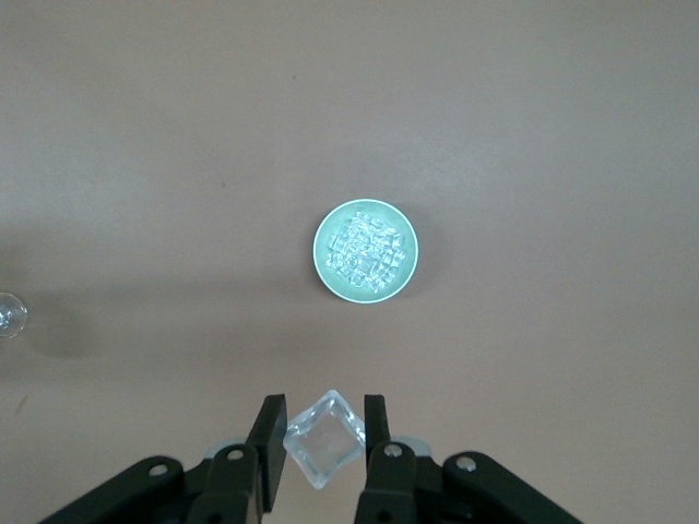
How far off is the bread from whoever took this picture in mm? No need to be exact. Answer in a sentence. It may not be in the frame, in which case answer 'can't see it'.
can't see it
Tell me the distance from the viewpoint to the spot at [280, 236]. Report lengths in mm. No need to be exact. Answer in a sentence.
From the viewpoint of this photo, the spot at [280, 236] is 596 mm away.
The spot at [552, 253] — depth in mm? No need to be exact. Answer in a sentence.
The depth of the spot at [552, 253] is 591 mm.
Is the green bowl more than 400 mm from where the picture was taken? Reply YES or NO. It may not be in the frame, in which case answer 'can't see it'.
YES
